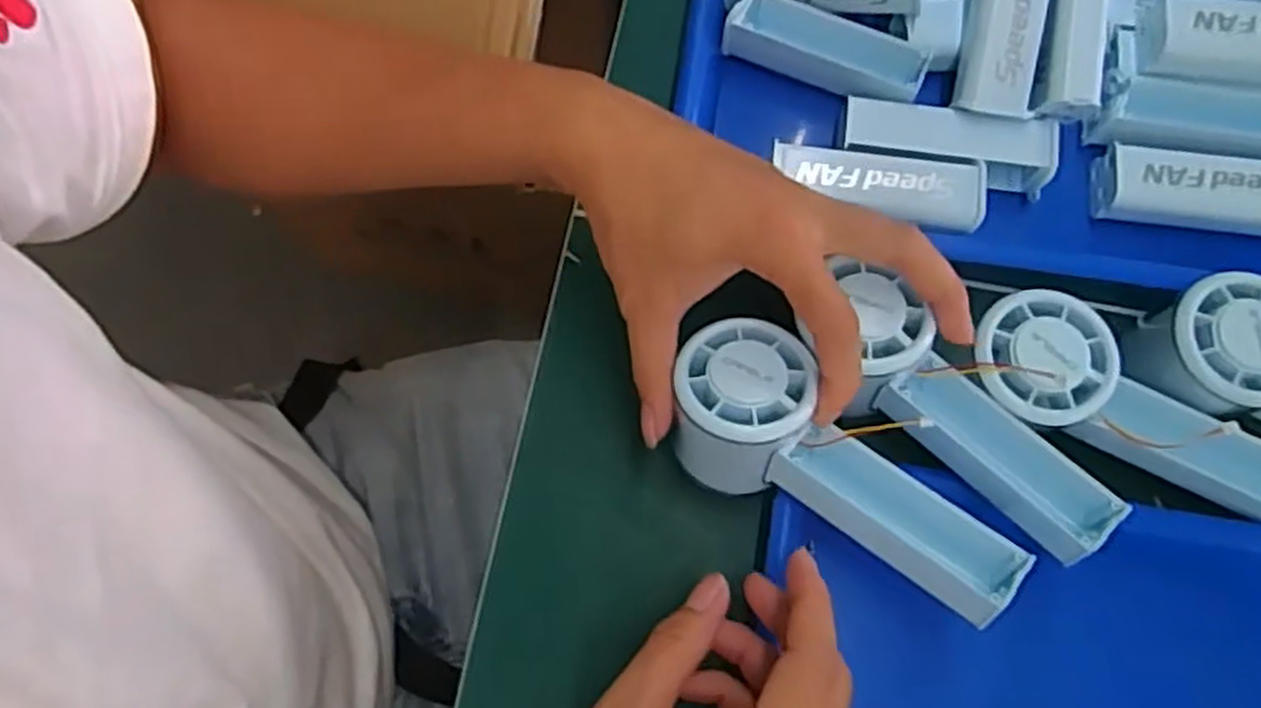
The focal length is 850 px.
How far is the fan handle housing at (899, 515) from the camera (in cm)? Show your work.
Edges: (781, 449), (1011, 601)
Actual size ≈ 10.8 cm
Size in pixels = sqrt((1011 - 781)^2 + (601 - 449)^2) = 276 px
Depth = focal length * actual size / size in pixels = 850 * 10.8 / 276 = 33.3 cm
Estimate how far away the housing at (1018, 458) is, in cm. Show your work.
Edges: (897, 377), (1106, 540)
Actual size ≈ 10.7 cm
Size in pixels = sqrt((1106 - 897)^2 + (540 - 377)^2) = 265 px
Depth = focal length * actual size / size in pixels = 850 * 10.7 / 265 = 34.3 cm
